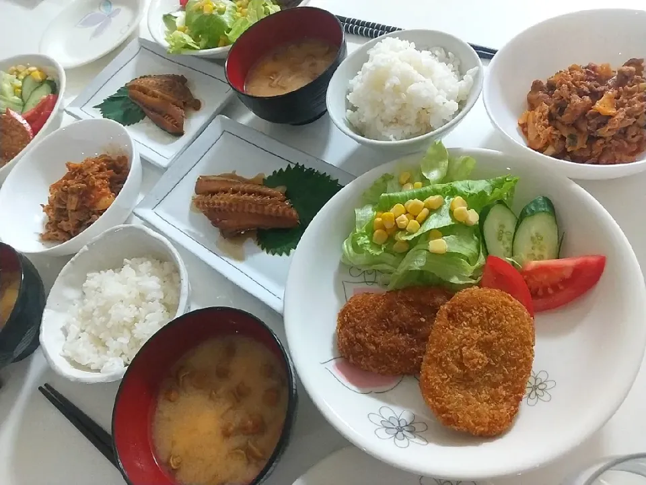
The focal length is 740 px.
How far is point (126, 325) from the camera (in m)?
0.554
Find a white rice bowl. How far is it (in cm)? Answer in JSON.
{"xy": [406, 91], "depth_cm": 55.4}
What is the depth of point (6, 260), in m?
0.583
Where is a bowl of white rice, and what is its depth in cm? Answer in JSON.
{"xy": [112, 302], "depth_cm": 56.2}
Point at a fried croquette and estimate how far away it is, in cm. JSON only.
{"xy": [478, 362], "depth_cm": 45.2}
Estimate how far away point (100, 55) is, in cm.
77.1
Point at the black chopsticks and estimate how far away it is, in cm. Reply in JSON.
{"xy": [386, 29], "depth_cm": 67.0}
